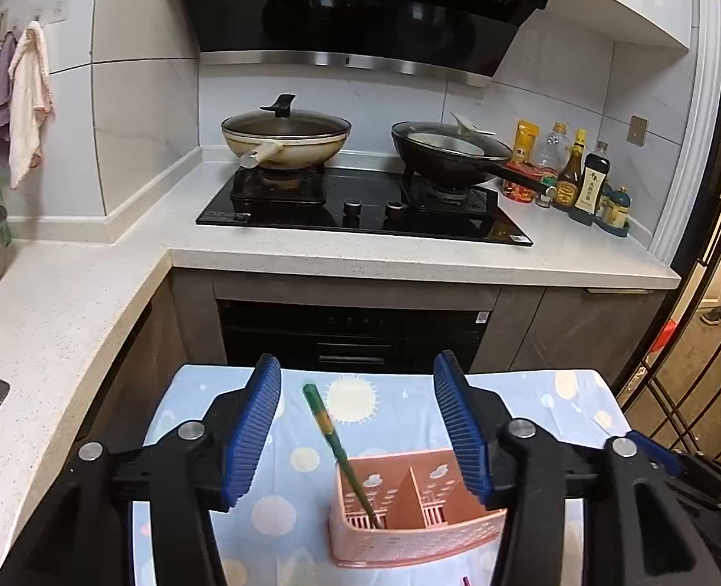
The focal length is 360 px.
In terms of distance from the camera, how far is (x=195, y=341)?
767mm

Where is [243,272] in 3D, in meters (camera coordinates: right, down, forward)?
(-0.221, -0.037, 0.663)

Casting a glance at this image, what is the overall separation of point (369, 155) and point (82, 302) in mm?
926

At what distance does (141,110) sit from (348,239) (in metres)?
0.56

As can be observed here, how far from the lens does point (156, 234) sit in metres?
0.65

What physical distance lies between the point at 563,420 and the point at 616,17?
1.07 m

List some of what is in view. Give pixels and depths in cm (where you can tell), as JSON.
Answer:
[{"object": "green chopstick", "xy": [340, 457], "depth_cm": 23.4}, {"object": "pink slotted utensil holder", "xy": [414, 524]}, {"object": "dotted blue tablecloth", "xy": [366, 407], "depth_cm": 44.4}, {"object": "black hob", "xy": [366, 212], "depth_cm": 81.8}]

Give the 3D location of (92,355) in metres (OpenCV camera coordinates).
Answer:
(-0.349, 0.090, 0.376)

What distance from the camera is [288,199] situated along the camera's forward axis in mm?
814

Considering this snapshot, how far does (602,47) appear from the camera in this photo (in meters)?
0.88

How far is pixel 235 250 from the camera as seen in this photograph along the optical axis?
0.63 metres

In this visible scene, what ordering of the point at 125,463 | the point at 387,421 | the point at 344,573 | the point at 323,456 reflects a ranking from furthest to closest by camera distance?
the point at 387,421 > the point at 323,456 > the point at 344,573 > the point at 125,463

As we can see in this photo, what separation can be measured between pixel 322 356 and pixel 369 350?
0.11m

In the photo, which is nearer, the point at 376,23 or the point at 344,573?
the point at 344,573

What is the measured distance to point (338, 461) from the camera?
0.776 ft

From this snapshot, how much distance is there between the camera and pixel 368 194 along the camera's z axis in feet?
3.00

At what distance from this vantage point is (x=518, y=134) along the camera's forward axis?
1069mm

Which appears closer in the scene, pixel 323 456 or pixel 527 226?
pixel 323 456
